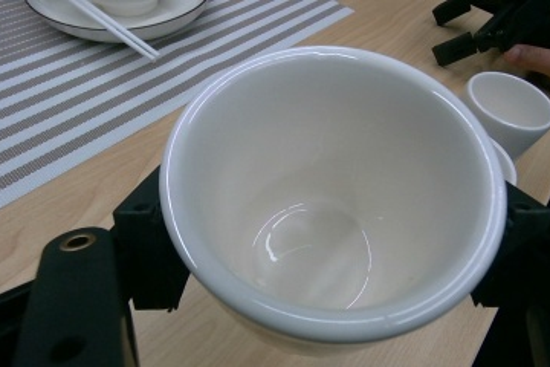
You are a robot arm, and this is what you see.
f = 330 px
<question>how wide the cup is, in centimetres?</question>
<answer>7.9 cm</answer>
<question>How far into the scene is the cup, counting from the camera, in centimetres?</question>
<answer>13.0 cm</answer>
